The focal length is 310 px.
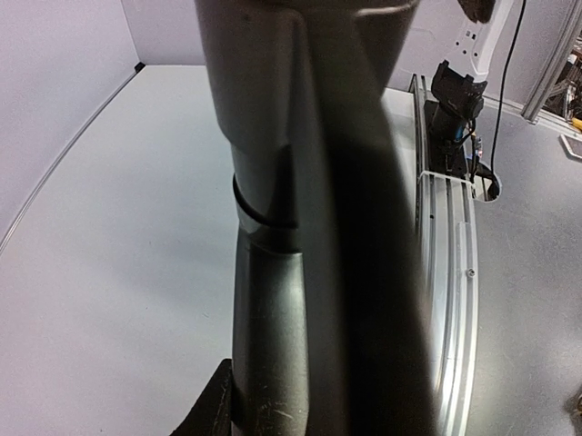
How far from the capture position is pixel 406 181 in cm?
48.4

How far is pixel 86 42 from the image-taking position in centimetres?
56.4

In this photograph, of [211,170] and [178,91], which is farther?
[178,91]

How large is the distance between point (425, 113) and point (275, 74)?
61.8 cm

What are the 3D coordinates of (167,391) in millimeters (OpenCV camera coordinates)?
(-140, 217, 314)

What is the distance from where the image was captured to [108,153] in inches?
21.70

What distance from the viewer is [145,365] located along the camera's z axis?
0.332 metres

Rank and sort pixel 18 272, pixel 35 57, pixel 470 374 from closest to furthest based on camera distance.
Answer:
pixel 470 374 < pixel 18 272 < pixel 35 57

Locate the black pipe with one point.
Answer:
(309, 227)

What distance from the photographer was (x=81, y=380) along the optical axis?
31.4cm

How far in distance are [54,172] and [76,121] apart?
0.154 metres

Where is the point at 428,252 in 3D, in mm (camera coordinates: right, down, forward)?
(203, 55, 398)

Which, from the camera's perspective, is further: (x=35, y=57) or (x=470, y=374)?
(x=35, y=57)

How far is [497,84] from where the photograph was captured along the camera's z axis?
0.558 m

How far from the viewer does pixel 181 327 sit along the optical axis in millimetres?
361

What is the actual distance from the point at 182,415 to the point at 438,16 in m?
0.796

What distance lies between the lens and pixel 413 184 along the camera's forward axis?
0.479 meters

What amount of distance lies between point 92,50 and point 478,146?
2.881ft
